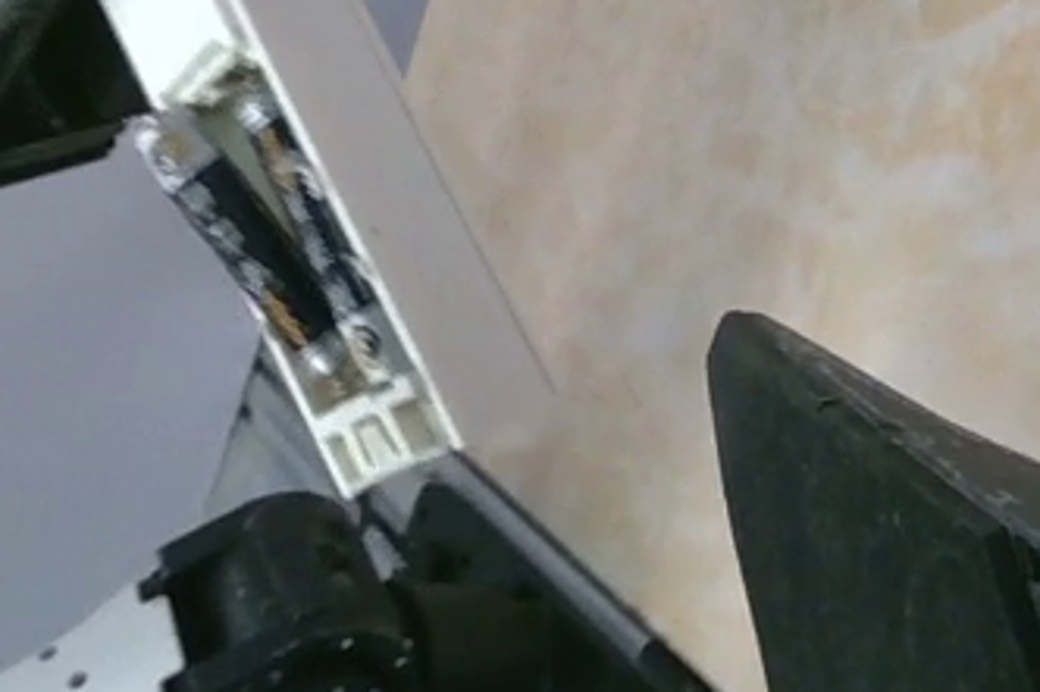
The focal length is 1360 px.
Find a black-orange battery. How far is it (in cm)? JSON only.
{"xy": [208, 189], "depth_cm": 18.2}
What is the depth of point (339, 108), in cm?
17.7
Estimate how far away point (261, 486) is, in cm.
76.2
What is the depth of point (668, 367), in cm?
50.3
